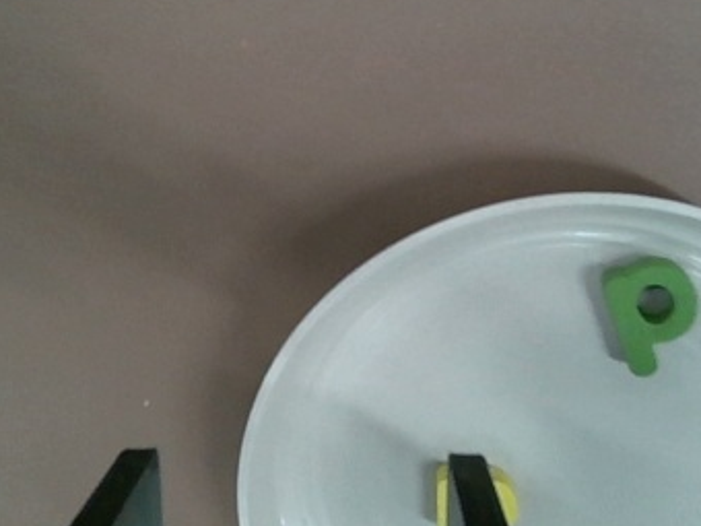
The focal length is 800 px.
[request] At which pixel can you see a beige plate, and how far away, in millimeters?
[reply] [582, 450], 256mm
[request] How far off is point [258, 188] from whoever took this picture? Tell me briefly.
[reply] It's roughly 241mm from the lens.
